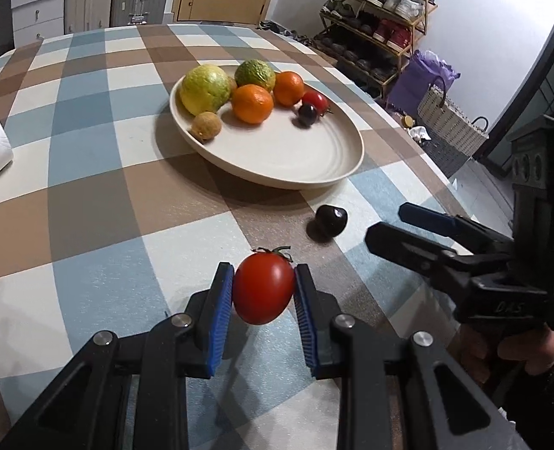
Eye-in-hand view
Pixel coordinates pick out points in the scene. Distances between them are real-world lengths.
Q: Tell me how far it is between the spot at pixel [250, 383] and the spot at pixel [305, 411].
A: Taking depth into account, the spot at pixel [250, 383] and the spot at pixel [305, 411] are 3.8 centimetres apart.
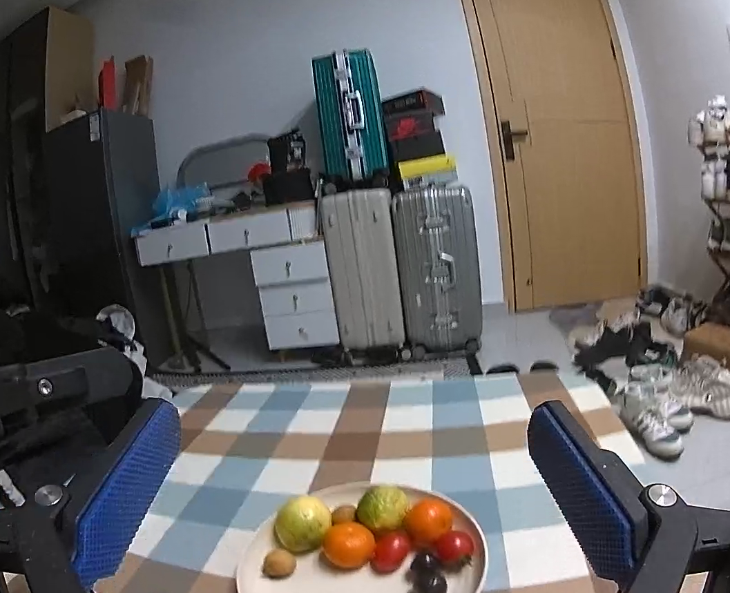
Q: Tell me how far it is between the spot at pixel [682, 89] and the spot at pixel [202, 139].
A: Taking depth into account, the spot at pixel [682, 89] and the spot at pixel [202, 139] are 270.5 centimetres apart.
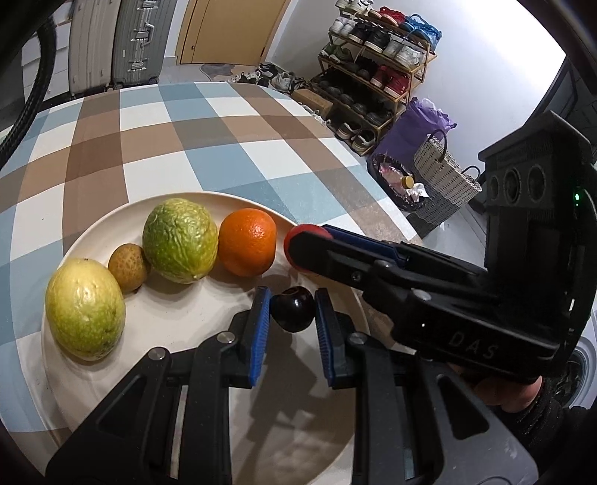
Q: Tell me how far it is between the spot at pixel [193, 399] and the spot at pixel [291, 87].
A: Taking depth into account, the spot at pixel [193, 399] and the spot at pixel [291, 87] are 191.7 centimetres apart.
